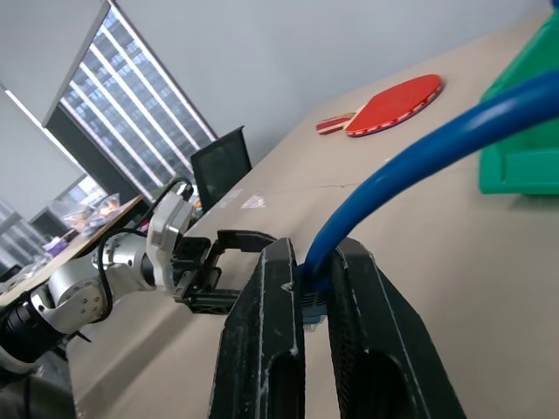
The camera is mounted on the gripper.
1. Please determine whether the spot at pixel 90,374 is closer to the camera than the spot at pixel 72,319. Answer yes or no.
No.
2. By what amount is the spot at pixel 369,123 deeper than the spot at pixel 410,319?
Approximately 457 mm.
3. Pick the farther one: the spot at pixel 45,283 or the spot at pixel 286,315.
The spot at pixel 45,283.
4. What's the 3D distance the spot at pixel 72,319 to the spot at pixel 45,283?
Approximately 52 mm.
